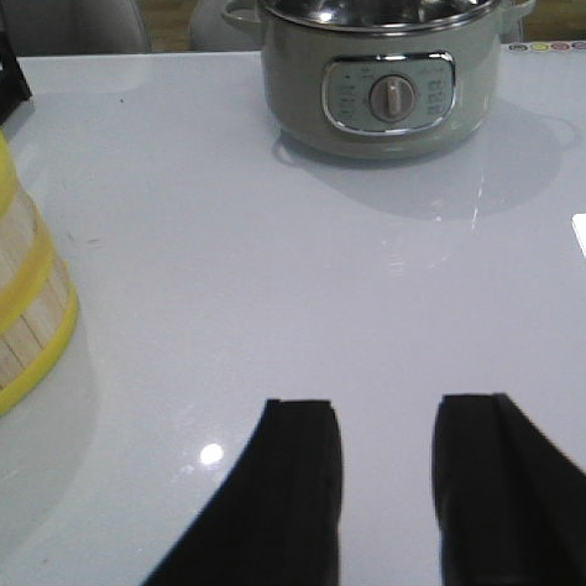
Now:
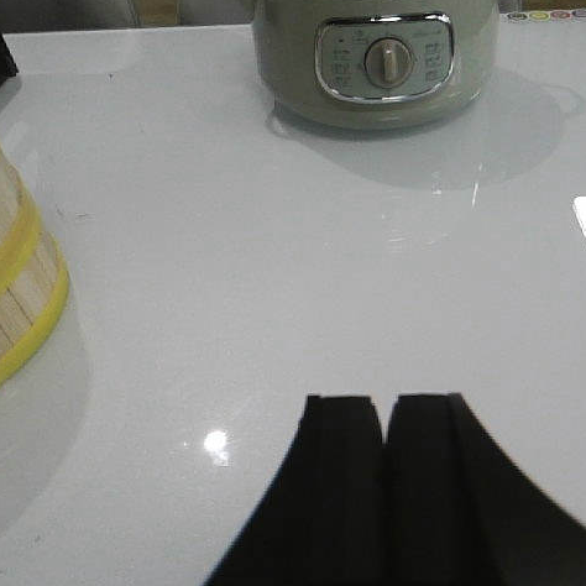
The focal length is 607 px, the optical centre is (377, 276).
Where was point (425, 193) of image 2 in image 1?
[426, 223]
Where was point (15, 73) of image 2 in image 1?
[29, 97]
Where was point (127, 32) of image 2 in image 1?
[139, 57]
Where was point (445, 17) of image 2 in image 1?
[448, 56]
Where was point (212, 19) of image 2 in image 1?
[221, 44]
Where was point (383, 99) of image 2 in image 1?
[387, 132]
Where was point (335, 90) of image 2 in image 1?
[341, 123]
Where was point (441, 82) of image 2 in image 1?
[443, 116]
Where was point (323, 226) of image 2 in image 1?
[326, 255]
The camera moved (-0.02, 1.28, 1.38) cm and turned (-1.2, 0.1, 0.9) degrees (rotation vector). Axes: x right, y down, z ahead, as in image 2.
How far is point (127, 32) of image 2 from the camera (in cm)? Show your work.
Match in image 1: (139, 57)
Lens distortion: small
Corrected for the turn = (139, 57) rotated by (1.2, -0.1, -0.9) degrees = (132, 46)
Shift in y = 46 − 32 = 14 px
Pixels from centre = 46 − 276 = -230 px
Depth = (focal length × move down − pixels from centre × move ahead) ÷ shift = (607 × 1.28 − (-230) × 1.38) ÷ 14 = (776.96 − (-317.4)) ÷ 14 = 1094.36 ÷ 14 = 78.2 cm
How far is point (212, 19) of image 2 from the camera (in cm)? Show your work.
Match in image 1: (221, 44)
Lens distortion: small
Corrected for the turn = (221, 44) rotated by (1.2, -0.1, -0.9) degrees = (215, 32)
Shift in y = 32 − 19 = 13 px
Pixels from centre = 32 − 276 = -244 px
Depth = (focal length × move down − pixels from centre × move ahead) ÷ shift = (607 × 1.28 − (-244) × 1.38) ÷ 13 = (776.96 − (-336.72)) ÷ 13 = 1113.68 ÷ 13 = 85.7 cm
